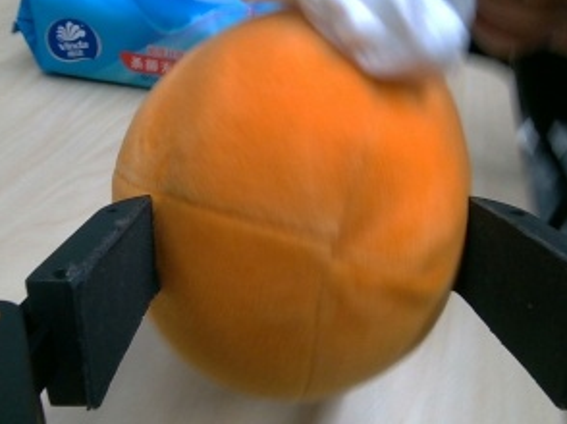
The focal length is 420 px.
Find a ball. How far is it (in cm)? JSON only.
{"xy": [296, 222], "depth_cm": 7.8}
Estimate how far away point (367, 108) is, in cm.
7.8
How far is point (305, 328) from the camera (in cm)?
8.3
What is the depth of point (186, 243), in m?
0.087
